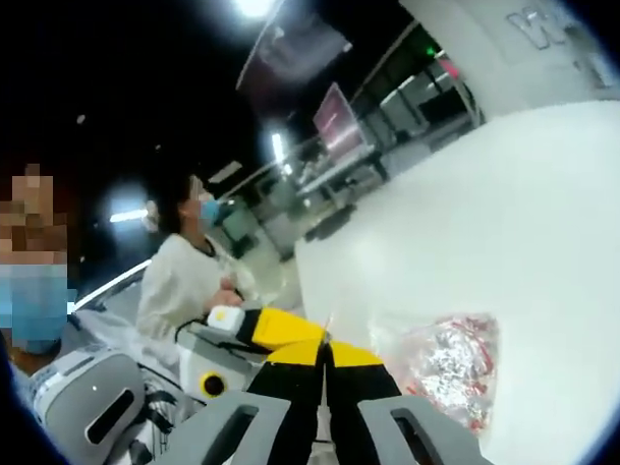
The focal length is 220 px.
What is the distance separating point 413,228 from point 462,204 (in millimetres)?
91

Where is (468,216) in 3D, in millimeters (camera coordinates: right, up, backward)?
(213, 25, -233)

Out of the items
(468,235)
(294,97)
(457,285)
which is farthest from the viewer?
(294,97)

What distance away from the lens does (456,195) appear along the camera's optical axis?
0.305m

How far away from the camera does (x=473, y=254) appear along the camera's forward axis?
0.172 meters

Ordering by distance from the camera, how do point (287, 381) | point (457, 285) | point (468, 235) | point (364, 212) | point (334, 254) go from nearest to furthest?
point (287, 381), point (457, 285), point (468, 235), point (334, 254), point (364, 212)

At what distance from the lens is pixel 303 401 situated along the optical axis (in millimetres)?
58

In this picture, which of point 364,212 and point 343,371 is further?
point 364,212

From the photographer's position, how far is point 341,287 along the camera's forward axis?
0.945 feet

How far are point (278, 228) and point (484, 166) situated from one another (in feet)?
12.060

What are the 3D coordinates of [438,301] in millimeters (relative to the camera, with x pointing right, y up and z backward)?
(112, -60, -158)

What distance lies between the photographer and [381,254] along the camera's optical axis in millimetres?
302

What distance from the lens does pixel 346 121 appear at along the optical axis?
25.07 inches

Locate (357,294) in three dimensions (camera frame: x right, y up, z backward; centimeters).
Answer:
(5.8, -7.5, -25.0)

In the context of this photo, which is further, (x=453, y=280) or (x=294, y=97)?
(x=294, y=97)

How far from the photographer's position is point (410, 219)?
34.6cm

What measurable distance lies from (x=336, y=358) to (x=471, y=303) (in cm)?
12.5

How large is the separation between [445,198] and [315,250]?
315 mm

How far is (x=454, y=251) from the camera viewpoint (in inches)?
7.80

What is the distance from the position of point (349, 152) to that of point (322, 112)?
8.41 inches

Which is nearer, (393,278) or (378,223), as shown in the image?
(393,278)

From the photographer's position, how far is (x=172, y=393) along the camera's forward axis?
138 millimetres

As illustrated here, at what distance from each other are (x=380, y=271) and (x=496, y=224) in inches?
6.40
